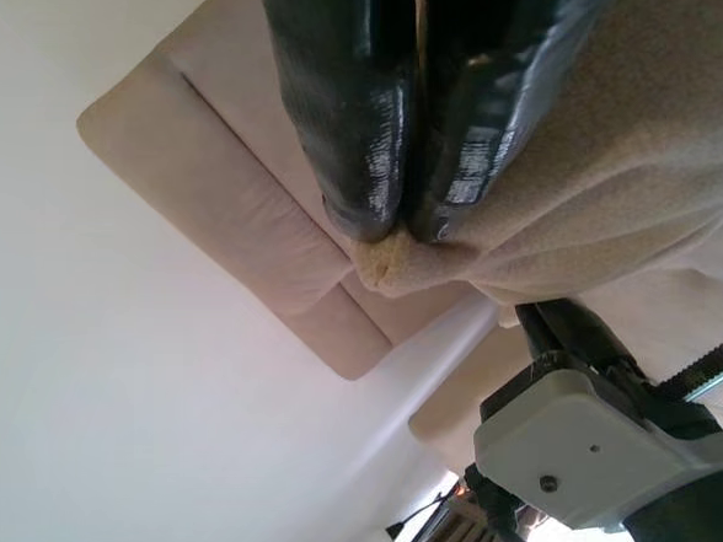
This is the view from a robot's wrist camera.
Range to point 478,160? 6.5cm
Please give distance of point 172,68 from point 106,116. 15.2cm
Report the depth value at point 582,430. 15.1cm
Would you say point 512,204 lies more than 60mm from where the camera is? yes
